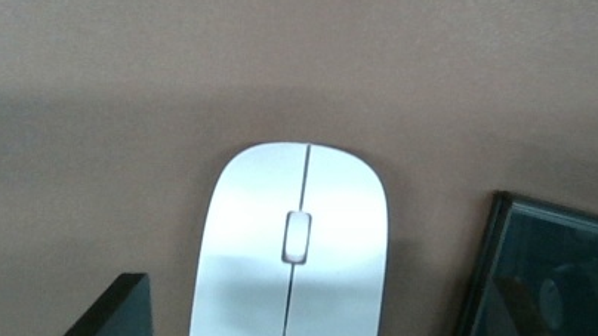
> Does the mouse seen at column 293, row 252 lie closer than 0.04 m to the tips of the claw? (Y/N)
Y.
